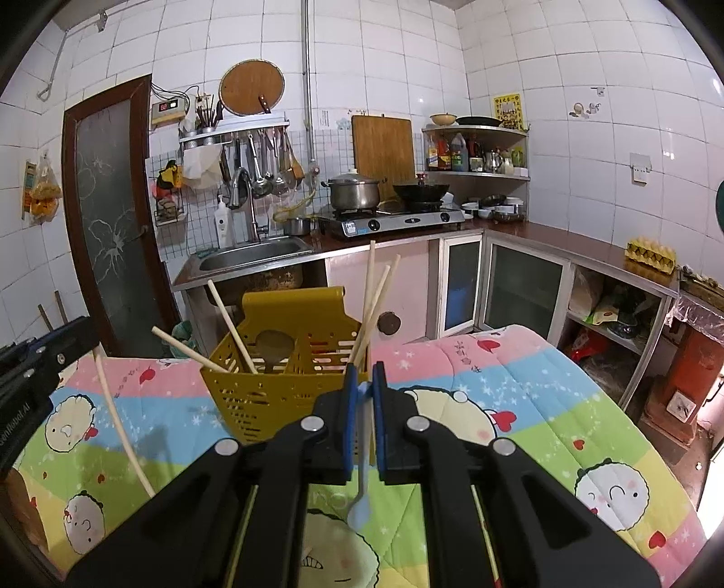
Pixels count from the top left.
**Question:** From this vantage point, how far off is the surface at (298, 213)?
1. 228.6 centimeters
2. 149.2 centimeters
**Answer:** 2.

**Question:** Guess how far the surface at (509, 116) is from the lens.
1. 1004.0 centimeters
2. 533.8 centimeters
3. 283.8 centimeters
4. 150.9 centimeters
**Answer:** 4.

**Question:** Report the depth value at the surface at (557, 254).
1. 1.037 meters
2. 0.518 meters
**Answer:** 1.

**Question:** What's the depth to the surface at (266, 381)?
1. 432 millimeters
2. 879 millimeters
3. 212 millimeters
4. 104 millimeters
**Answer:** 3.

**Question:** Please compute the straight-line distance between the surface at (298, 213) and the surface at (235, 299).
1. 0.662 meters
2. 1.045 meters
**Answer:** 1.

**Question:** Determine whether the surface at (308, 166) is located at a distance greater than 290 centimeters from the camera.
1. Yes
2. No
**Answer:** 2.

